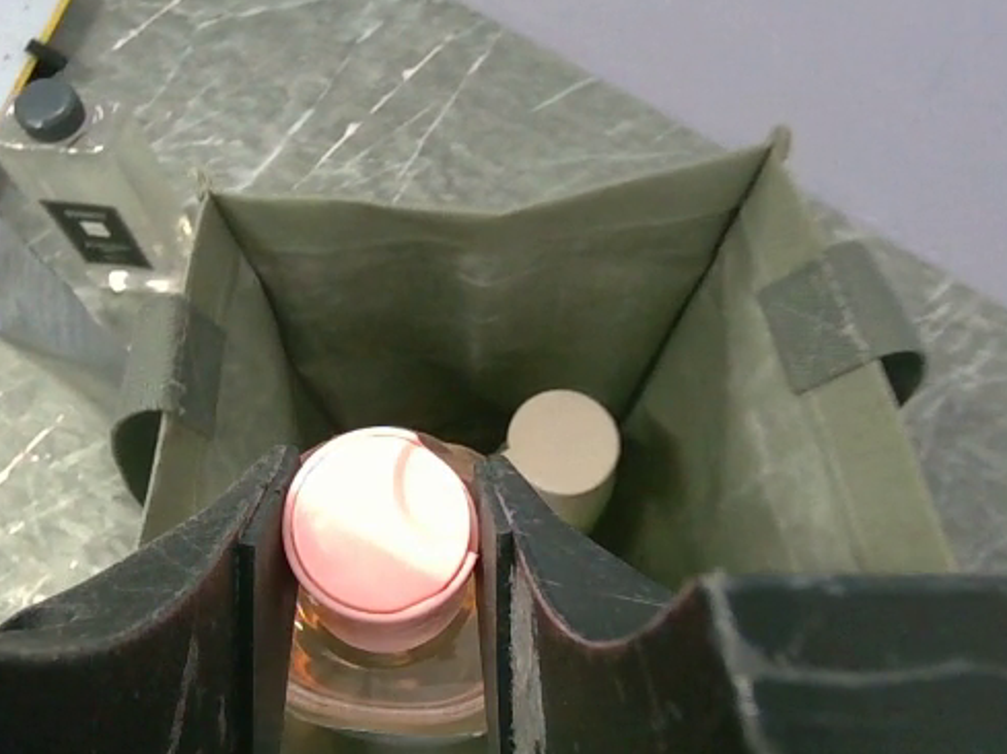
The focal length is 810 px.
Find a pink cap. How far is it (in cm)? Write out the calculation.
Pixel: (379, 524)
Edge pixels: (328, 444), (439, 629)
Span in pixels = √((439 − 328)² + (629 − 444)²) = 216 px
Actual span ≈ 3.4 cm
Distance = focal length × actual span / span in pixels = 810 × 3.4 / 216 = 12.8 cm
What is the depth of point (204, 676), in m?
0.082
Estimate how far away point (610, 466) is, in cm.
34.9
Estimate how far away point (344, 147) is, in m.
0.648
